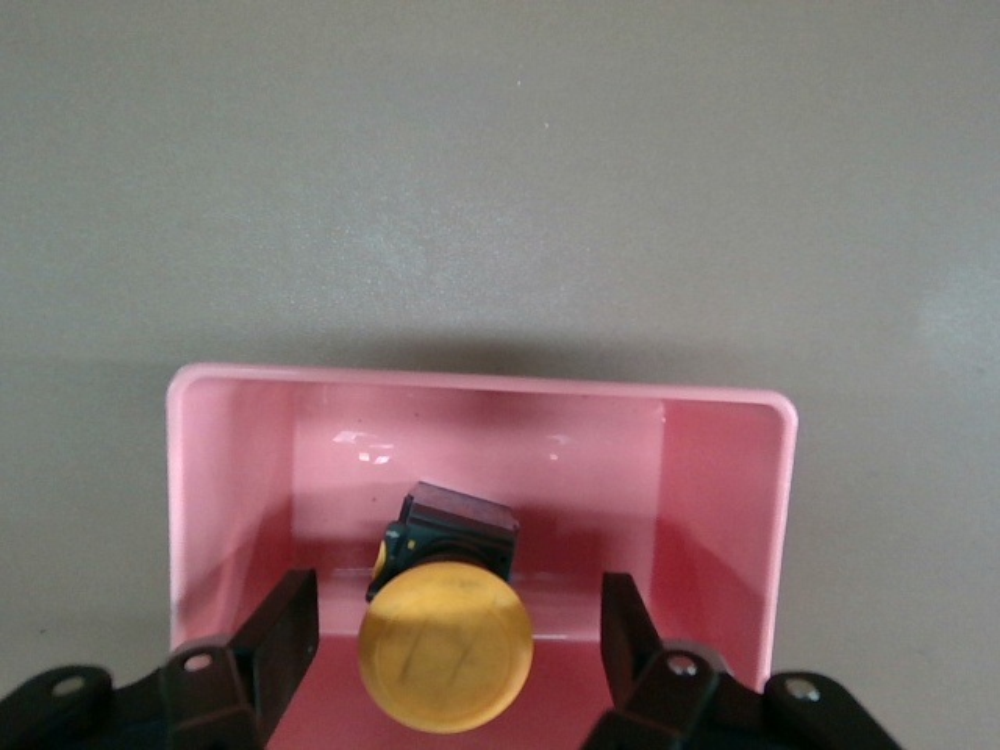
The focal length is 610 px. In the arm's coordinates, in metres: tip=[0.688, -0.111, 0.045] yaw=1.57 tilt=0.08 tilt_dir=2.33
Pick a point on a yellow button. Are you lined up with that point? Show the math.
Yellow button: pixel (446, 644)
Where the gripper would land: (464, 597)
Gap right in the picture ≈ -0.004 m
Gap up in the picture ≈ 0.004 m
Picture right, in the arm's axes = (cos(yaw), sin(yaw)) = (cos(1.57), sin(1.57)) = (0.001, 1.000)
Picture up, in the arm's axes = (-sin(yaw), cos(yaw)) = (-1.000, 0.001)
Move = gap right * picture right + gap up * picture up = -0.004 * (0.001, 1.000) + 0.004 * (-1.000, 0.001) = (-0.004, -0.004) m
Target = tip + move = (0.688, -0.111) + (-0.004, -0.004) = (0.684, -0.115) m
Distance to move = sqrt((-0.004)^2 + (-0.004)^2) = 0.006 m
Lined up (within 0.02 m)? 0.006 < 0.02, so yes
